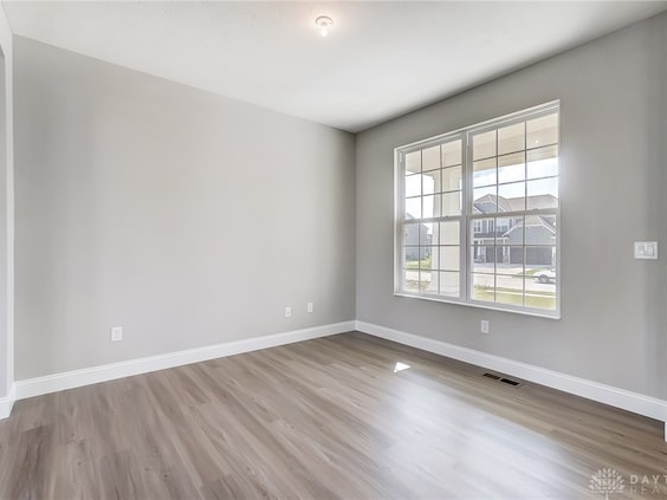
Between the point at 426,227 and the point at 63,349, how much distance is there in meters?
3.76

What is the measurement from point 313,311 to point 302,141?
7.34 ft

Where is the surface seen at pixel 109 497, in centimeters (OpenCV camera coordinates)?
(-108, 119, 164)

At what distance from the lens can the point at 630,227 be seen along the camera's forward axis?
7.93 ft

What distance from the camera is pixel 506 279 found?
3.19 metres

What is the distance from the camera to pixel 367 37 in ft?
8.45

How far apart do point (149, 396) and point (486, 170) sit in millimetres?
3683

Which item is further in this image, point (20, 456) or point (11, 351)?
point (11, 351)

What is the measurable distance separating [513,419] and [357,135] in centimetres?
393

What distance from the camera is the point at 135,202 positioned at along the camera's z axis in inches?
125

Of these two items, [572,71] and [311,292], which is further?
[311,292]

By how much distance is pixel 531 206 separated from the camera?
302 cm

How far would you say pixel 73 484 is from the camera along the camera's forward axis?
1.73m

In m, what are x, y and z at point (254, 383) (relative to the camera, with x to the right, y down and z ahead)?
(-0.69, 1.18, 2.96)

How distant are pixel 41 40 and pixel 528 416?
186 inches

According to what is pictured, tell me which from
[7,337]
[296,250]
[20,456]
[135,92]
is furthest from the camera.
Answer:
[296,250]

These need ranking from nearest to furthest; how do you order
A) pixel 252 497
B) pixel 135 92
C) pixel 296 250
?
pixel 252 497 → pixel 135 92 → pixel 296 250

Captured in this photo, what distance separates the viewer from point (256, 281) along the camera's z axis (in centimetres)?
396

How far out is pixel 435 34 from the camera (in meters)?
2.54

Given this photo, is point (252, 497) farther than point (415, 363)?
No

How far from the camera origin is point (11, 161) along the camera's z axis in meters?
2.53

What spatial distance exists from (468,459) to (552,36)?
121 inches

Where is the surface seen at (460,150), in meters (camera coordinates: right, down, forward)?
(1.39, -1.08, 3.60)
